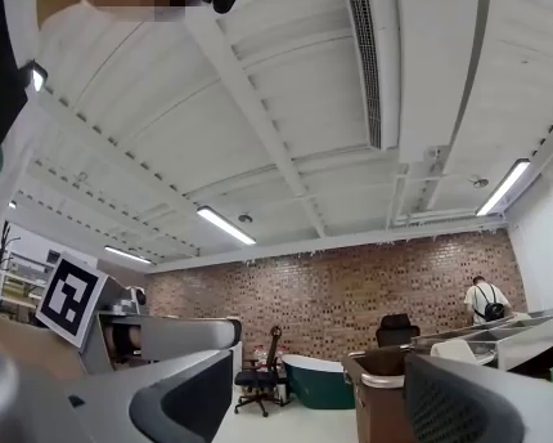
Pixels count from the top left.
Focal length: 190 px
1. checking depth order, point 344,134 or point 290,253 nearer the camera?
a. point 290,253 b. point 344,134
b. point 344,134
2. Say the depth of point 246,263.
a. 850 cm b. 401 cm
b. 401 cm
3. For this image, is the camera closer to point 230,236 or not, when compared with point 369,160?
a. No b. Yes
a. No
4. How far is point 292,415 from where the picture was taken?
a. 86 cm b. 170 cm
b. 170 cm
